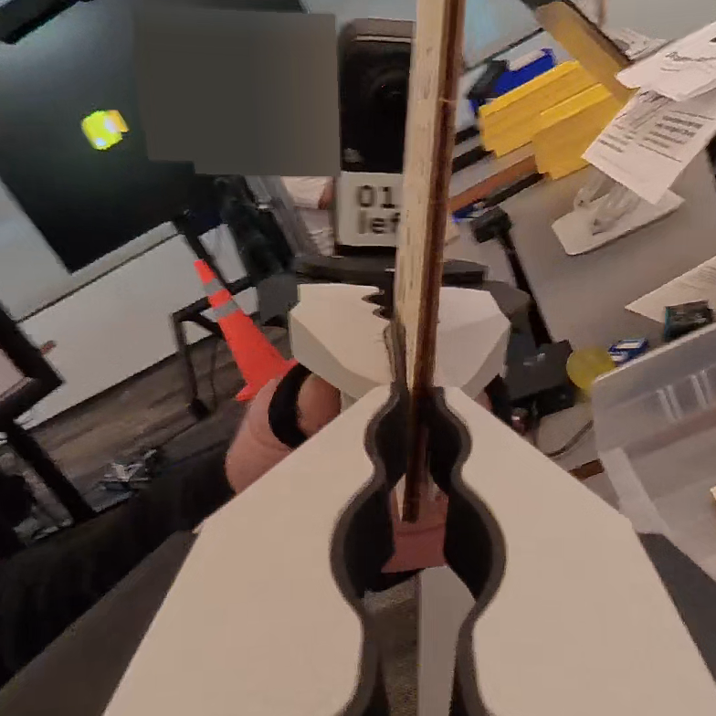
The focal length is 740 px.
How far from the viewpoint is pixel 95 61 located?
3.664 m

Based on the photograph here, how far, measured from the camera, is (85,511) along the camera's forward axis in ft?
11.114

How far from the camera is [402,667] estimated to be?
4.742 feet

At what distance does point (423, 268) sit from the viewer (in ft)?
0.454

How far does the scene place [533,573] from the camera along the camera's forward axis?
84mm

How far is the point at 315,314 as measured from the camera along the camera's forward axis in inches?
8.24

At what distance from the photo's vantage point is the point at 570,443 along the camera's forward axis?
61.2 centimetres

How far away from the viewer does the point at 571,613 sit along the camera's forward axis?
78 millimetres
